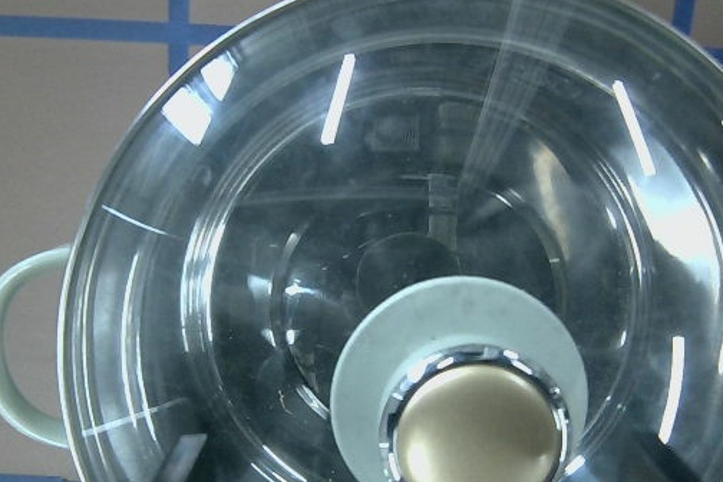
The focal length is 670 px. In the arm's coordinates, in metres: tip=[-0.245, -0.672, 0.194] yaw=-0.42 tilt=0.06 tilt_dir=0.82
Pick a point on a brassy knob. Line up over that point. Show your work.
Brassy knob: pixel (476, 443)
Where the gripper would land: (414, 453)
Offset right in the image ≈ 0.015 m
Offset up in the image ≈ 0.004 m
Image right, in the arm's axes = (cos(yaw), sin(yaw)) = (cos(-0.42), sin(-0.42)) = (0.913, -0.408)
Image up, in the arm's axes = (-sin(yaw), cos(yaw)) = (0.408, 0.913)
Move = offset right * image right + offset up * image up = 0.015 * (0.913, -0.408) + 0.004 * (0.408, 0.913) = (0.015, -0.002) m
New position = tip + move = (-0.245, -0.672) + (0.015, -0.002) = (-0.230, -0.674) m
Distance to move = sqrt(0.015^2 + (-0.002)^2) = 0.015 m
Lined up to begin with (within 0.02 m)? 0.015 < 0.02, so yes
